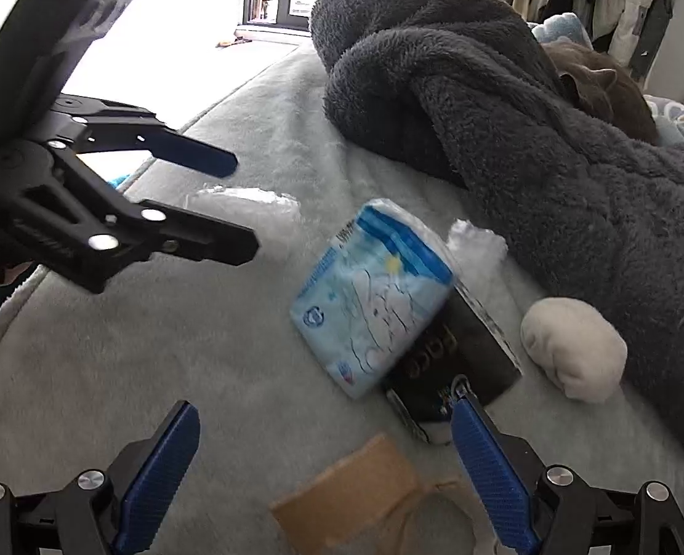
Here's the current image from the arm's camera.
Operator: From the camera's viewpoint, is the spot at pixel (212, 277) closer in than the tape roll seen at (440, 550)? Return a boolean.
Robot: False
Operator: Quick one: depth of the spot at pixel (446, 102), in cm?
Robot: 23.5 centimetres.
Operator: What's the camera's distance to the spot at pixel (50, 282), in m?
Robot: 0.172 metres.
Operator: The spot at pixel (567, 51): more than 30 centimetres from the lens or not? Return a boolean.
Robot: True
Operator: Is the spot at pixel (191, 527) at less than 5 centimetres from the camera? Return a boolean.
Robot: False
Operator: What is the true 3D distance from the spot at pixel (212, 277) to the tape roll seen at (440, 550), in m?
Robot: 0.170 metres.
